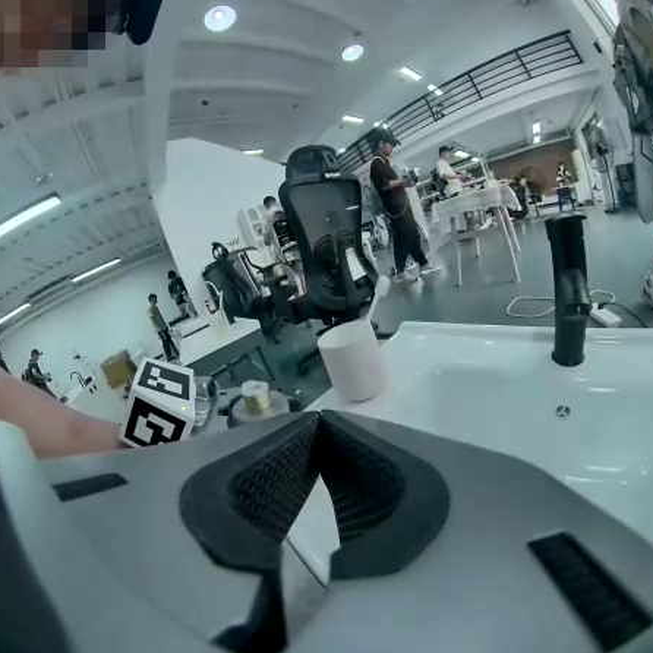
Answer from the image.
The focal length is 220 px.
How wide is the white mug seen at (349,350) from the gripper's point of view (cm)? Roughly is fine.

8cm

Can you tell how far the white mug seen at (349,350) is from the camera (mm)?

280mm

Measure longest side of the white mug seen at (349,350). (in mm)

112mm

